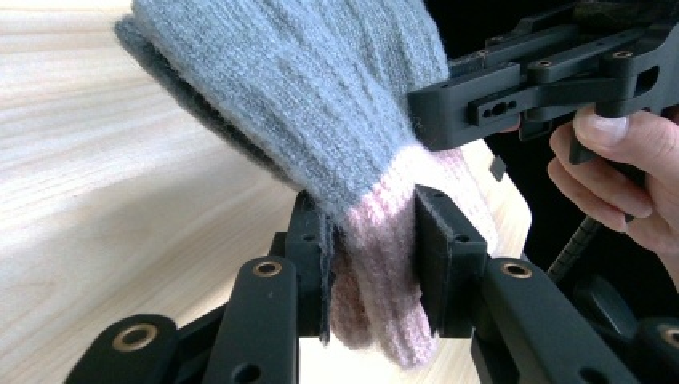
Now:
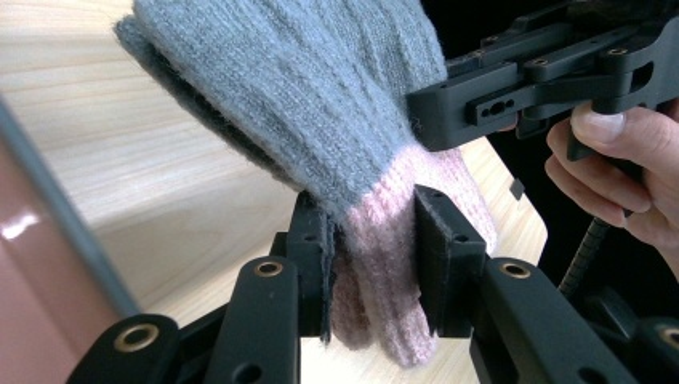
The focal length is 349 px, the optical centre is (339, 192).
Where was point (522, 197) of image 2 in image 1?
[504, 178]
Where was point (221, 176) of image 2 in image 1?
[61, 192]
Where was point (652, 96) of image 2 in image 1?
moved
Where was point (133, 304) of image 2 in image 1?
out of view
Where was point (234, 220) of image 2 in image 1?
[80, 257]
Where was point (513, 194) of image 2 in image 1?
[493, 175]
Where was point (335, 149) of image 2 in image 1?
moved
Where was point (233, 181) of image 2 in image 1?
[82, 198]
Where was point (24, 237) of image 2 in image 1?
out of view
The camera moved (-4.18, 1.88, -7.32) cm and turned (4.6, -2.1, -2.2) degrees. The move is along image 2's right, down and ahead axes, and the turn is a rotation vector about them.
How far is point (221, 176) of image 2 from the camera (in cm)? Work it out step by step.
Match in image 1: (61, 192)
Lens distortion: small
With the camera's turn undone = (61, 192) rotated by (-4.6, 2.1, 2.2) degrees = (80, 210)
Shift in x = 80 - 221 = -141 px
Pixels from centre = 80 - 339 = -259 px
Depth = (focal length × move right - pixels from centre × move ahead) / shift = (349 × (-4.18) - (-259) × (-7.32)) / (-141) = (-1458.82 - 1895.88) / (-141) = -3354.7 / (-141) = 23.8 cm
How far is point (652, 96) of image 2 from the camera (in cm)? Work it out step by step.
Match in image 1: it moved, so can't triangulate
Depth ≈ 12.6 cm
